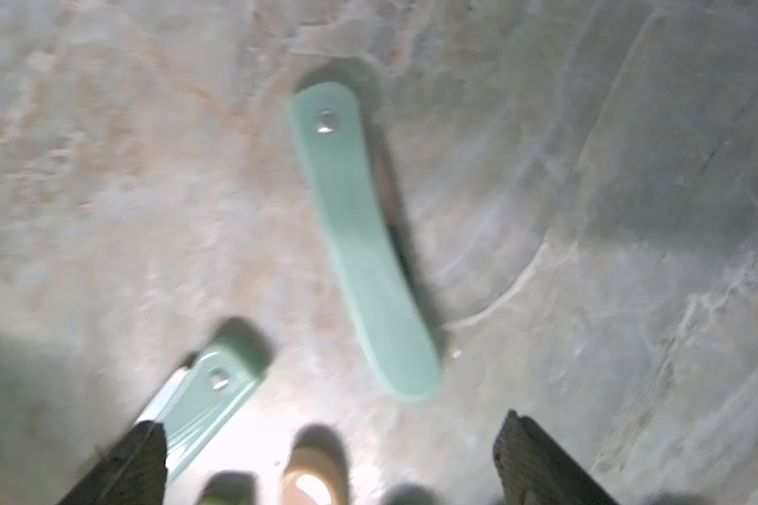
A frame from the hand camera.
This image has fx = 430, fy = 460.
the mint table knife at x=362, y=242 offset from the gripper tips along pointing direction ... 6 cm
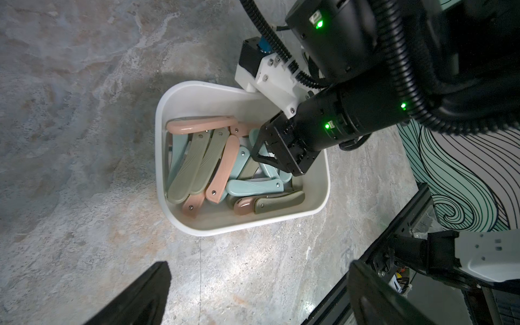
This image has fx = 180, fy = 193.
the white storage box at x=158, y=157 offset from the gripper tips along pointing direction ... 10 cm
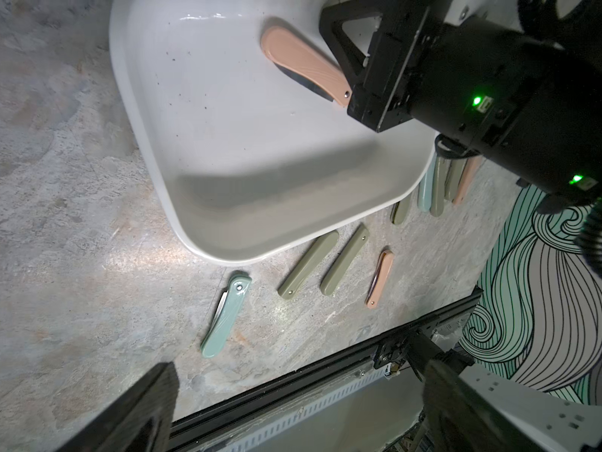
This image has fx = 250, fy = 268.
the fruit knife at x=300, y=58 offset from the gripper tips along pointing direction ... 17 cm
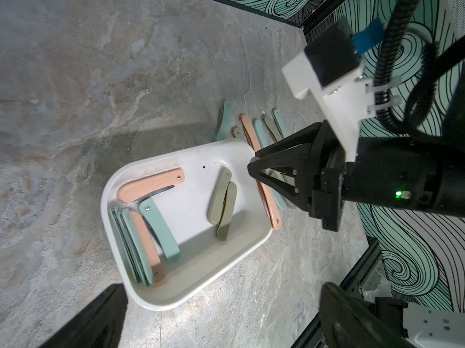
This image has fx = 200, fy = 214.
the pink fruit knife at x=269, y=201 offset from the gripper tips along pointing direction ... 23 cm
